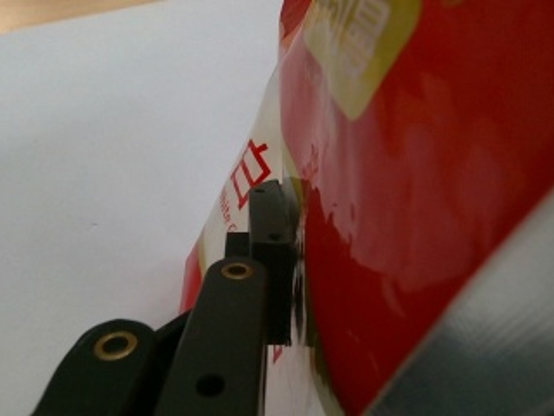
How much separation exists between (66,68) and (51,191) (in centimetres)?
10.4

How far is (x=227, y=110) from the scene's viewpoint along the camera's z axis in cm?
29.0

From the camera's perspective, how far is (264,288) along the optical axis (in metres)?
0.07

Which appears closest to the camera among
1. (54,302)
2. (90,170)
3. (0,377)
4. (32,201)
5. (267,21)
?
(0,377)

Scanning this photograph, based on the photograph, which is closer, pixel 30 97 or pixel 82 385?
pixel 82 385

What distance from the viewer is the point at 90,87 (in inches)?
9.90

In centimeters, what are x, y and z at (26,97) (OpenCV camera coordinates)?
(-16.0, -7.0, 22.7)

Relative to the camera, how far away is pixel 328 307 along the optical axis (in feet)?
0.25

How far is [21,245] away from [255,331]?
175 millimetres

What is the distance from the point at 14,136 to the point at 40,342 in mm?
124

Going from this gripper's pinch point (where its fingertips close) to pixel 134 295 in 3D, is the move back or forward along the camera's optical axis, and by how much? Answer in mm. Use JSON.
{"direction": "forward", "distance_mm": 79}

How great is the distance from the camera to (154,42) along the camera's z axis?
30.0cm

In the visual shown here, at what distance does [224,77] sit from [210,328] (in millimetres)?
281

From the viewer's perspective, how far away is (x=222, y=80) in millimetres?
305

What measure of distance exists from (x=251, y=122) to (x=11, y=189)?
170 mm

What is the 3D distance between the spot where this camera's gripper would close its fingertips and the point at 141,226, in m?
0.13

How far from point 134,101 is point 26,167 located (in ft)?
0.29

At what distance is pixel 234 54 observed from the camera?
12.95 inches

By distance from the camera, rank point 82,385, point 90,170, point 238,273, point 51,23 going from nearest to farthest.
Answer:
1. point 82,385
2. point 238,273
3. point 90,170
4. point 51,23

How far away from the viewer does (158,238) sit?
0.21 meters

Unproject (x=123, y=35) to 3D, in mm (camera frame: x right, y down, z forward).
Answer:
(-123, -138, 291)

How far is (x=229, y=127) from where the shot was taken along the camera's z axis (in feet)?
0.92

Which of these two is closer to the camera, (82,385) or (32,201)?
(82,385)

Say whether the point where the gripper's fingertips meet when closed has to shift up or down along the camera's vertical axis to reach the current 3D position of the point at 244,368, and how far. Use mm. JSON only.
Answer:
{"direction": "down", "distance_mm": 21}

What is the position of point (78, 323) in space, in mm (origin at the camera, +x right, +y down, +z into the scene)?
(-96, 56, 174)

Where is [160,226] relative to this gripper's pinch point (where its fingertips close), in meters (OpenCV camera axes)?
(-0.070, 0.009, 0.105)

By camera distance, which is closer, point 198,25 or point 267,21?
point 198,25
